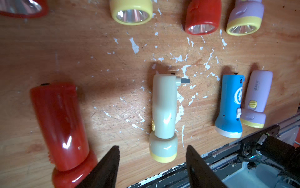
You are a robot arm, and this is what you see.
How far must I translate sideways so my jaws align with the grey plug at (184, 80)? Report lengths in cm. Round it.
Right 5 centimeters.
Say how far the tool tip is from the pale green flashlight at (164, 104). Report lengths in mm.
65 millimeters.
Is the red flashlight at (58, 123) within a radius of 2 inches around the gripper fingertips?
No.
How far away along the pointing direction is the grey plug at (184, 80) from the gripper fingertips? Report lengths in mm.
79 millimeters.
